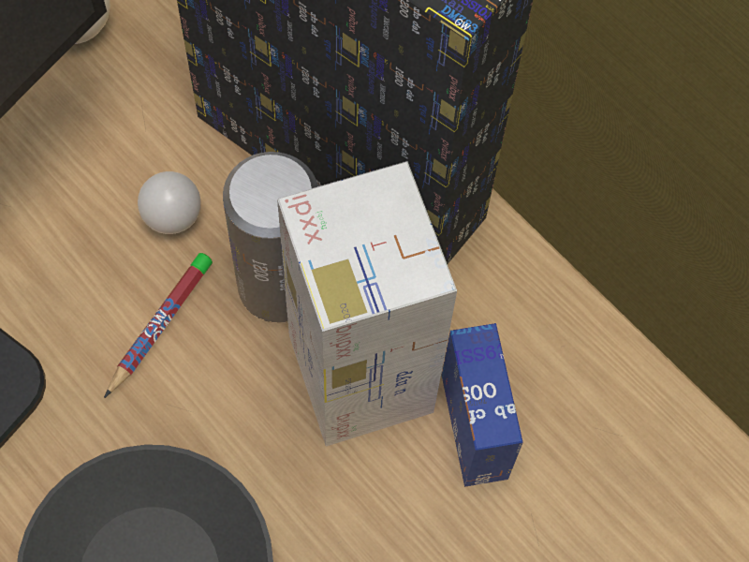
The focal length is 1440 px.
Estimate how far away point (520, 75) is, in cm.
153.4
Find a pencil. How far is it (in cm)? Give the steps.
Pixel: (160, 320)
Endpoints: (104, 397), (207, 255)
Span in the image = √((207 − 104)² + (397 − 255)²) = 175 px
Real span ≈ 11.0 cm
Distance from the camera = focal length × real span / span in the image = 1440 × 11.0 / 175 = 90.5 cm
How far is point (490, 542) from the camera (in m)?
0.853
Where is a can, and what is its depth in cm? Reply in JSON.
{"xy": [261, 228], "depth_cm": 78.3}
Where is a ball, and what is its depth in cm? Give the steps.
Pixel: (168, 202)
Endpoints: (138, 202), (200, 202)
Span in the image = 200 − 138 = 62 px
Real span ≈ 3.9 cm
Distance from the camera = focal length × real span / span in the image = 1440 × 3.9 / 62 = 90.6 cm
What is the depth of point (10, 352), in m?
0.882
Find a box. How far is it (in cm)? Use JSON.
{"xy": [365, 301], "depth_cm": 70.2}
